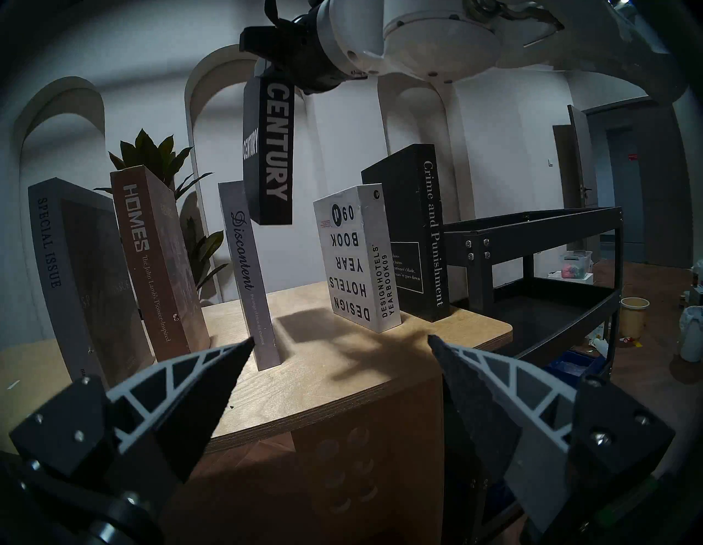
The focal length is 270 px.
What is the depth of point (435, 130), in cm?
223.4
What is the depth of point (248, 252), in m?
0.321
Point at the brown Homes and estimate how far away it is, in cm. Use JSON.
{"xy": [142, 244], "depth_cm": 27.4}
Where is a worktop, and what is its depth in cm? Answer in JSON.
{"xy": [343, 381], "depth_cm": 28.9}
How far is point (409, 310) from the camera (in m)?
0.460
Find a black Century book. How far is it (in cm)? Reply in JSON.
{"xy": [271, 153], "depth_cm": 34.1}
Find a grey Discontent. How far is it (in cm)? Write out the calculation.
Pixel: (248, 273)
Edge pixels: (227, 182), (271, 367)
Apparent span = sqrt((271 - 227)^2 + (367 - 182)^2) = 190 px
Physical span: about 23.9 cm
Distance = focal length * physical span / apparent span = 270 * 23.9 / 190 = 34.0 cm
